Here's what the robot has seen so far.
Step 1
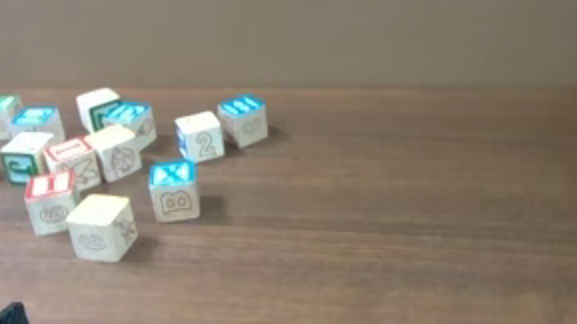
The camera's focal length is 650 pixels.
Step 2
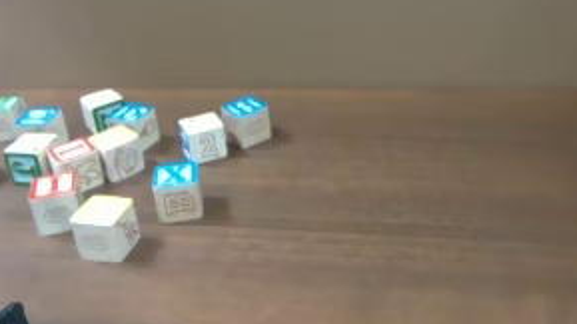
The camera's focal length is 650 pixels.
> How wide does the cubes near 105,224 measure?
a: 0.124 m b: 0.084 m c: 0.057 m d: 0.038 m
d: 0.038 m
